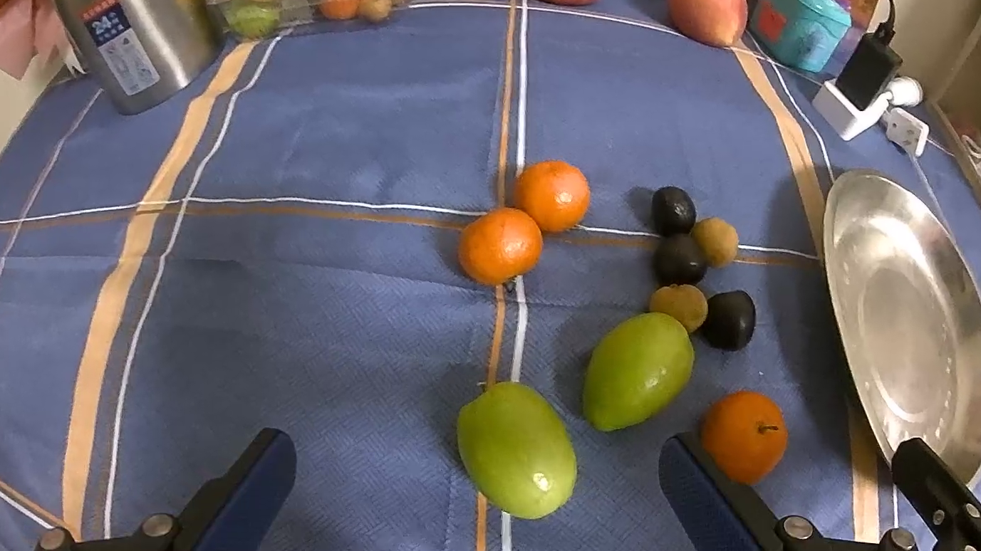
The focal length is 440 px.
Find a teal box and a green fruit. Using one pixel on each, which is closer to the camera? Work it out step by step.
Teal box: at (800, 25), depth ≈ 25.6 cm
Green fruit: at (515, 447), depth ≈ 14.0 cm
Depths: 14.0 < 25.6
Answer: green fruit
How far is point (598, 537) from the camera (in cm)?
15.4
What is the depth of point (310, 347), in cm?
18.7
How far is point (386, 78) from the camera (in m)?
0.263
